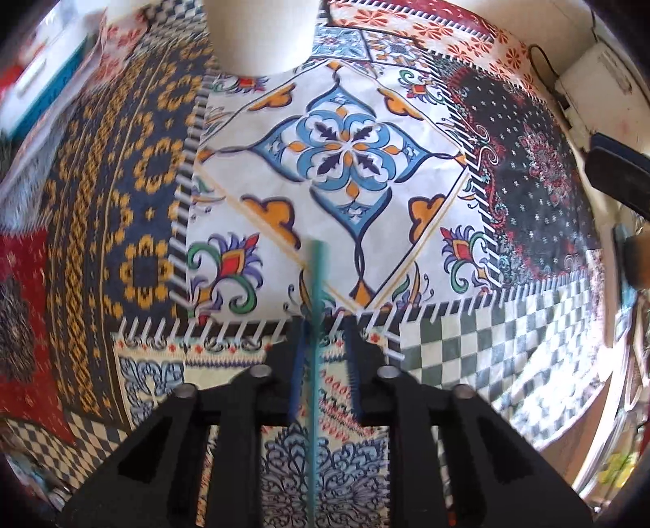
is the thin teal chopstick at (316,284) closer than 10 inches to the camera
yes
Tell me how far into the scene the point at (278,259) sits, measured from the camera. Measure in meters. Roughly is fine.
About 0.13 meters.
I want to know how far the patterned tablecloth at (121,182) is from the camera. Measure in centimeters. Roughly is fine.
Looks like 12 centimeters.
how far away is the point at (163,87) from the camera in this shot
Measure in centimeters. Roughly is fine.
Its depth is about 14 centimeters.
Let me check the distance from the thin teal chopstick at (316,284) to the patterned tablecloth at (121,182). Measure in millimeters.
They're about 154 millimeters apart.
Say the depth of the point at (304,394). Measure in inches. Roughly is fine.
Approximately 5 inches.
